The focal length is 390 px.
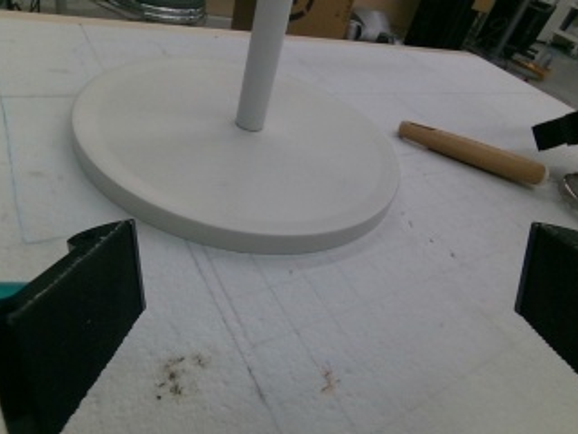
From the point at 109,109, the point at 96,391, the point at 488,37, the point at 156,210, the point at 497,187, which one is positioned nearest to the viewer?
the point at 96,391

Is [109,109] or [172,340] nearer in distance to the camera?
[172,340]

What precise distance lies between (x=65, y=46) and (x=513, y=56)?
3658 millimetres

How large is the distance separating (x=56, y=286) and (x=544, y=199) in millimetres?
356

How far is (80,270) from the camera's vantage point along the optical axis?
69 mm

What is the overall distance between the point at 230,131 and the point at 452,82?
374 millimetres

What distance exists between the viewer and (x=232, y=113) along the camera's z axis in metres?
0.27

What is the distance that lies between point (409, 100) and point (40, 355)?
16.43 inches

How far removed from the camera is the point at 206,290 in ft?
0.56

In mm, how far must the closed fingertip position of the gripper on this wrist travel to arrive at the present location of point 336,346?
71

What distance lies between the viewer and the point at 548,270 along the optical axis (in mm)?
85

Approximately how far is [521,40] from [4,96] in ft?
12.19

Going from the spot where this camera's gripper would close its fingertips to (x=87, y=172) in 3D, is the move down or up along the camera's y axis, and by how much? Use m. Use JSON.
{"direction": "up", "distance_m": 0.030}

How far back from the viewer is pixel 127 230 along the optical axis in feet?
0.28

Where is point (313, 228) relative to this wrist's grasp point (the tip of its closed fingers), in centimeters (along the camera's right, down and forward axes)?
(0.2, -0.1, 8.8)

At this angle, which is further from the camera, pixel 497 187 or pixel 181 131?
pixel 497 187

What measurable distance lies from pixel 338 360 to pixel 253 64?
0.17m

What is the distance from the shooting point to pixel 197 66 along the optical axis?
31.7 centimetres

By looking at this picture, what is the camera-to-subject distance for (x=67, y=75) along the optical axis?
0.28 meters

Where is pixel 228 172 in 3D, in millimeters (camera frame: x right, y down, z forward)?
(-34, -25, 220)

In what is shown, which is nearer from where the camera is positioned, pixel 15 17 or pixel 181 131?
pixel 181 131

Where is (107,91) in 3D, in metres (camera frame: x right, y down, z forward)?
(-0.117, -0.081, 0.252)

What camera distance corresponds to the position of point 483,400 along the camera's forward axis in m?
0.16

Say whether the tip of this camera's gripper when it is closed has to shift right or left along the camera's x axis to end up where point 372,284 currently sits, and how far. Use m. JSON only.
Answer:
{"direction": "right", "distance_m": 0.032}

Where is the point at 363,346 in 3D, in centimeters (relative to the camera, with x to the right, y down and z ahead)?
(3.2, 5.6, 16.9)

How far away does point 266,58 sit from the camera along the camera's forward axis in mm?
228

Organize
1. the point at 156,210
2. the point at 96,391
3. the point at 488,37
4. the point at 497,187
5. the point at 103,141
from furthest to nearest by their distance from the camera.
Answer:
the point at 488,37, the point at 497,187, the point at 103,141, the point at 156,210, the point at 96,391
